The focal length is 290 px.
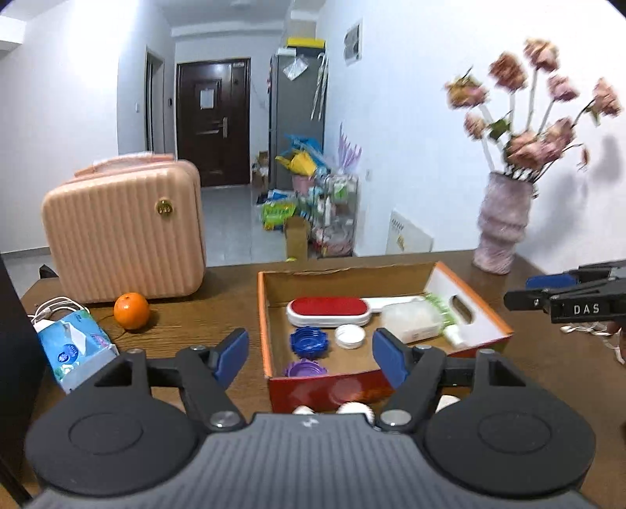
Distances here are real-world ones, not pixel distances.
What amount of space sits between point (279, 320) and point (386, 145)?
1.488 m

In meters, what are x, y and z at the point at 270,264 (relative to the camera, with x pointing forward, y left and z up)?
(0.644, 0.091, -0.007)

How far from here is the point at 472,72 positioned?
0.824 meters

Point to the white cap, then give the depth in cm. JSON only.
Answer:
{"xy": [349, 336], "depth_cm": 41.2}

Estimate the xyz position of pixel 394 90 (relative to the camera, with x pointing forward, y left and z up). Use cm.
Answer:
(142.5, -47.9, 97.8)

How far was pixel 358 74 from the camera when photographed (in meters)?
1.835

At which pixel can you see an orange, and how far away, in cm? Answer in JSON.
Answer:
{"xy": [132, 310], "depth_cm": 39.6}

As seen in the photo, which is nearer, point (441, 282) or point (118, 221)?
point (118, 221)

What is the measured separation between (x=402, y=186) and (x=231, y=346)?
155.0 centimetres

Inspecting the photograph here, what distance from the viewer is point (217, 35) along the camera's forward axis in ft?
11.007

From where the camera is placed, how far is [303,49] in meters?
2.491

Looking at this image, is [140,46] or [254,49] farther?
[254,49]

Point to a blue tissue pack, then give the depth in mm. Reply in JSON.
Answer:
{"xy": [74, 345], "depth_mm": 283}

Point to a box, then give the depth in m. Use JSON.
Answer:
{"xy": [485, 313], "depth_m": 0.382}

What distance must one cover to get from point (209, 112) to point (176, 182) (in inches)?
174.45

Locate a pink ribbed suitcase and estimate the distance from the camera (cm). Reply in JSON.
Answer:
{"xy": [125, 235], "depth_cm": 41.1}

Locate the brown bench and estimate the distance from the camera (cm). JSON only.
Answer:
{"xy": [188, 329], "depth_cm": 43.3}

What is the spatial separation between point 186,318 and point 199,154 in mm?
4481

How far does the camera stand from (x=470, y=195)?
0.996 metres

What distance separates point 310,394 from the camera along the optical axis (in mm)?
288

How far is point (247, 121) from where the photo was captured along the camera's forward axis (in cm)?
419.9

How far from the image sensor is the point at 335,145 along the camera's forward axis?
253.5 cm
